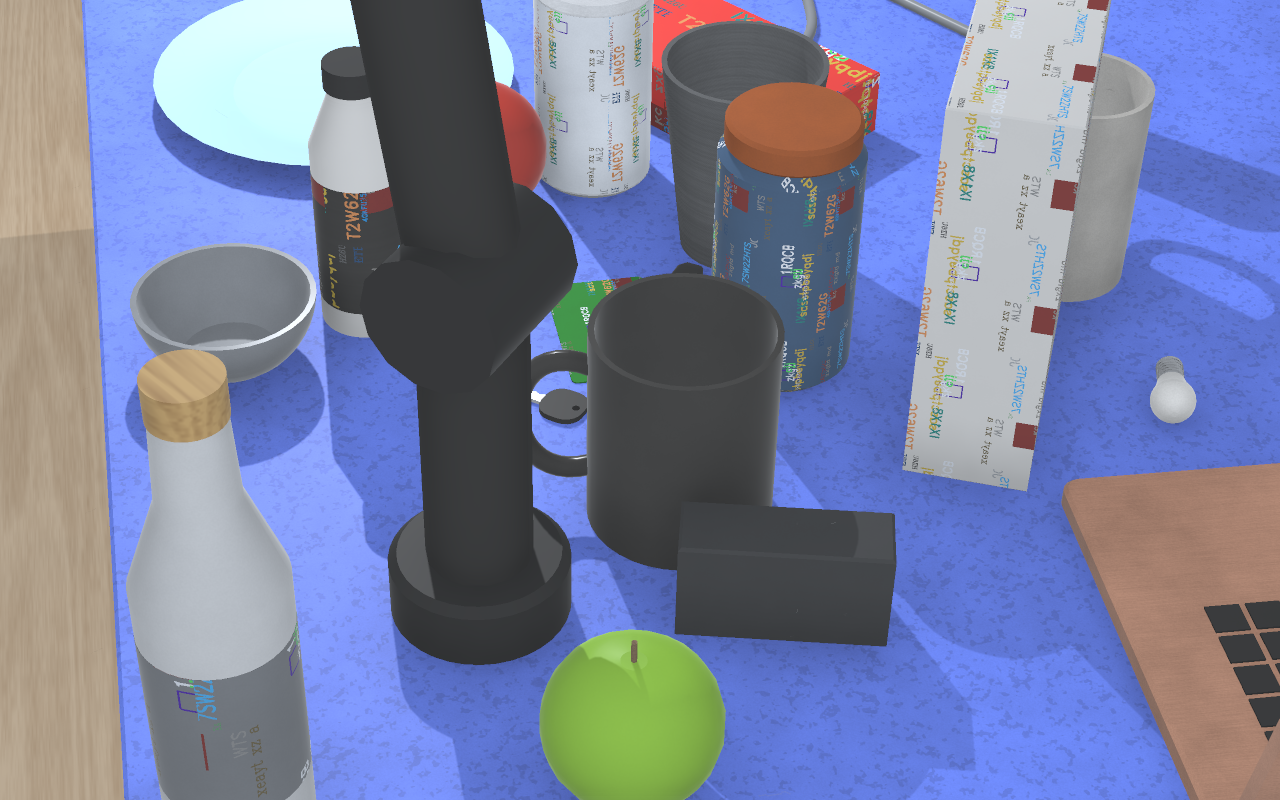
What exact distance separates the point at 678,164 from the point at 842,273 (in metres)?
0.138

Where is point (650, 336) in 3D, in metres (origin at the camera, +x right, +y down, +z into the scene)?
(0.005, -0.030, 1.047)

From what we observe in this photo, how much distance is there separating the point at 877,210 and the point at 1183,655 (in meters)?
0.379

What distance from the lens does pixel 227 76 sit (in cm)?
135.8

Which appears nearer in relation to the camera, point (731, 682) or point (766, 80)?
point (731, 682)

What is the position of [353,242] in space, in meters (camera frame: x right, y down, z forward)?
(-0.144, -0.079, 1.126)

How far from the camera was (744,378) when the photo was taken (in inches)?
38.21

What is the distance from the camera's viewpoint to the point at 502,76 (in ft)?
4.416

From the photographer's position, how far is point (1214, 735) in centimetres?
93.7

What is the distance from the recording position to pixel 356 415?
3.651ft

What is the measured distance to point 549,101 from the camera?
4.064 feet

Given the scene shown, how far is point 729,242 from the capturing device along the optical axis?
108.8cm

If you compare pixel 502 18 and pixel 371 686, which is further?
pixel 502 18

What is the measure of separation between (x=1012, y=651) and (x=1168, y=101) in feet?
1.650

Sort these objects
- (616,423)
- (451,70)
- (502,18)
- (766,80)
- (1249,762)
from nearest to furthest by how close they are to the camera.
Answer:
(451,70), (1249,762), (616,423), (766,80), (502,18)

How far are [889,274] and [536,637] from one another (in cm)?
34.8

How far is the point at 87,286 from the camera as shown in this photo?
2.420m
